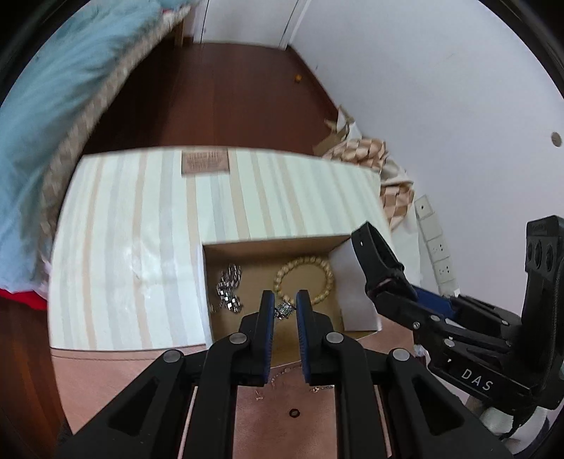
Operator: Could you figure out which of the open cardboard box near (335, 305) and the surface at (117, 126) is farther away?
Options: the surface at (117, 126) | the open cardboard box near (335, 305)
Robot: the surface at (117, 126)
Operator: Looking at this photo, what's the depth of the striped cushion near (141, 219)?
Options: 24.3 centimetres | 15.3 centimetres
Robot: 24.3 centimetres
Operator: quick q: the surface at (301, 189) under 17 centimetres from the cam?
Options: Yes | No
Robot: No
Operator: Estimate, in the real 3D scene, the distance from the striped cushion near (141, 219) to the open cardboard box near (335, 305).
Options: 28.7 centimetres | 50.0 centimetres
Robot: 28.7 centimetres
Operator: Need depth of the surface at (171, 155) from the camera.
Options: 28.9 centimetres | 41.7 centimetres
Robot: 28.9 centimetres
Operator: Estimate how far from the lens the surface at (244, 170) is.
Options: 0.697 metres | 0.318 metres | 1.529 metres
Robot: 0.318 metres
